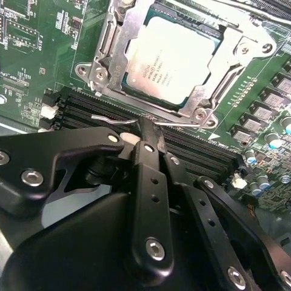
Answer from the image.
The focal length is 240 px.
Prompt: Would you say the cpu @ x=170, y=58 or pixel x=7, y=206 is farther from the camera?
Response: The cpu @ x=170, y=58.

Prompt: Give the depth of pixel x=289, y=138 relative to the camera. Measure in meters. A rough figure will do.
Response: Approximately 0.18 meters.

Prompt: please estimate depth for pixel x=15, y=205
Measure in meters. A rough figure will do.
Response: Approximately 0.06 meters.

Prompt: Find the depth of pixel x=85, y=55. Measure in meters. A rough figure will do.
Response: Approximately 0.15 meters.

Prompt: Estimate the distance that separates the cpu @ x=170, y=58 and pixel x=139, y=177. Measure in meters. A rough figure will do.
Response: Approximately 0.08 meters.

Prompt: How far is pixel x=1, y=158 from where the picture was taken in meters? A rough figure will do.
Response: Approximately 0.07 meters.

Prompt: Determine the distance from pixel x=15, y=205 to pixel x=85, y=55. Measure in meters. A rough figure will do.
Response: Approximately 0.11 meters.

